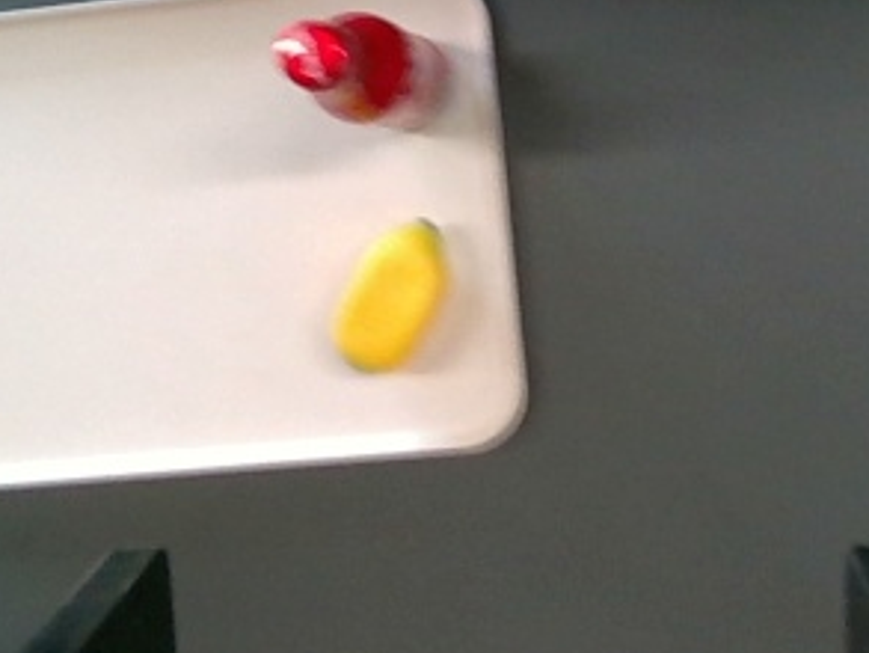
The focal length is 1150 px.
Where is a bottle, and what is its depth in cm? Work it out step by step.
Location: (366, 69)
Opposite edges: (336, 113), (383, 18)
Size in the image = √((383 - 336)² + (113 - 18)²) = 106 px
Real size ≈ 5.4 cm
Depth = focal length · real size / size in the image = 1150 · 5.4 / 106 = 58.6 cm
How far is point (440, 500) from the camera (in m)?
0.629
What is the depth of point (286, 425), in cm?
63.3
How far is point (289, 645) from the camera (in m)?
0.633
